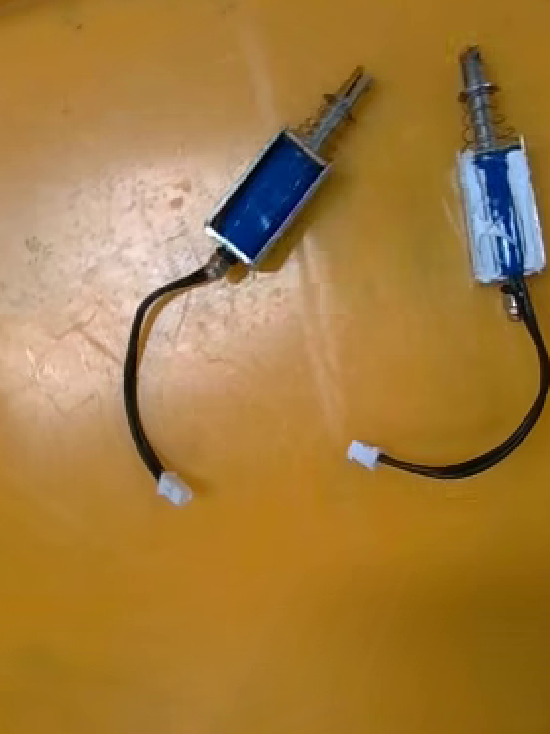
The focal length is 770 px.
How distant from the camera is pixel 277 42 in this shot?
0.189 m

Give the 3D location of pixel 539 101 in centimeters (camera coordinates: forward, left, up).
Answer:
(18.0, -6.1, 6.1)

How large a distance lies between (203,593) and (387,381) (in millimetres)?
75

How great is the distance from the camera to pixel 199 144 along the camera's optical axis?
0.194m

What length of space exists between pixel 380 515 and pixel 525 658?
53 millimetres

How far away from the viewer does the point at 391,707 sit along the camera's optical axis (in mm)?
198

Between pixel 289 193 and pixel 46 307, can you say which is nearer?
pixel 289 193

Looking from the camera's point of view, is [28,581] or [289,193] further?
[28,581]

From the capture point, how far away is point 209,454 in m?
0.200

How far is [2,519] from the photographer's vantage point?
211 millimetres

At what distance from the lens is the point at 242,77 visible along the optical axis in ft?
0.627

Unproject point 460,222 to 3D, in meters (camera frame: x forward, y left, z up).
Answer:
(0.185, -0.044, 0.034)

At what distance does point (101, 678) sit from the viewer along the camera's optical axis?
211mm

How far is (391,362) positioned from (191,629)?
90 mm

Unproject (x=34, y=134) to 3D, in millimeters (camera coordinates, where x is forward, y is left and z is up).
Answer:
(201, 61, 58)

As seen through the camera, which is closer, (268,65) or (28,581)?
(268,65)

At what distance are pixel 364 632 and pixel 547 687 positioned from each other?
49mm

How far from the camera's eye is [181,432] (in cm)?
20.1

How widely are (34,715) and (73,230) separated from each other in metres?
0.136

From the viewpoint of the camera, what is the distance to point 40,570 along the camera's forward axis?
211 mm

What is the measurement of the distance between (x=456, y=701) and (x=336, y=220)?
12.7cm
